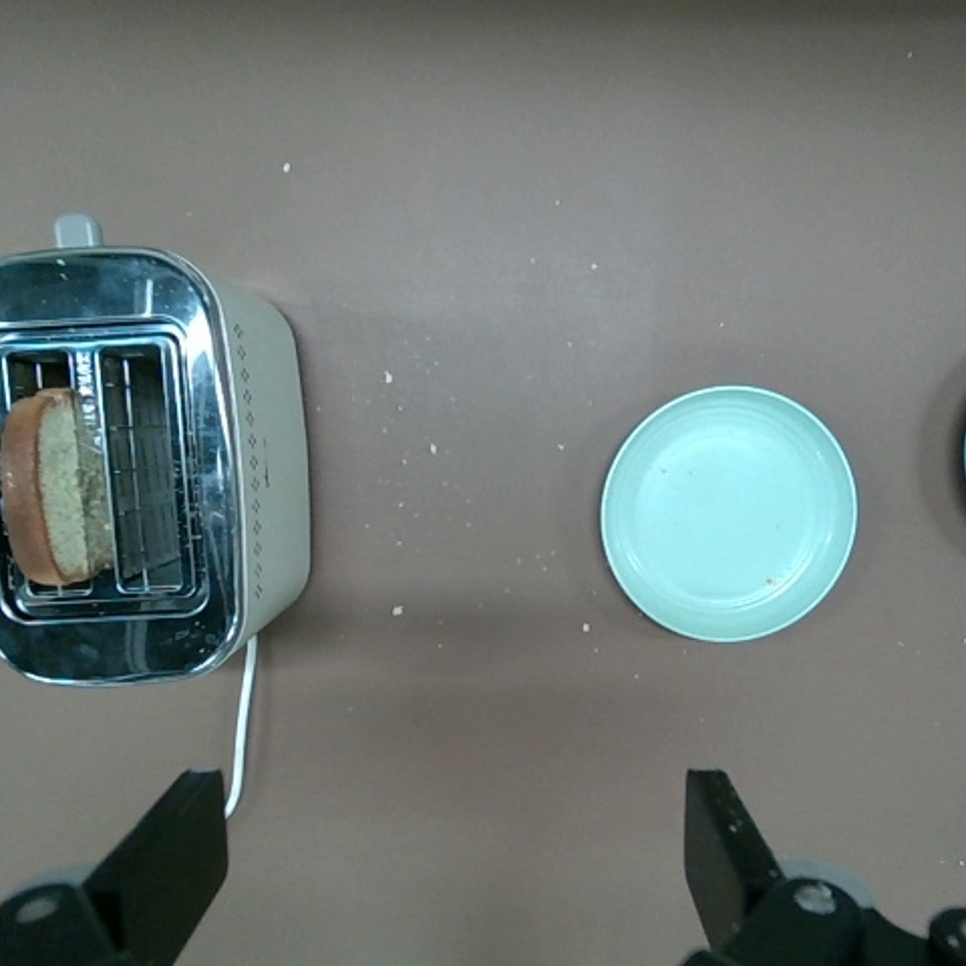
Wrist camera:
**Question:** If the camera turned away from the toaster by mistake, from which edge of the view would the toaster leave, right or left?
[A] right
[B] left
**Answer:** [B]

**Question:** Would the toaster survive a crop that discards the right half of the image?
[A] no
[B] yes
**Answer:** [B]

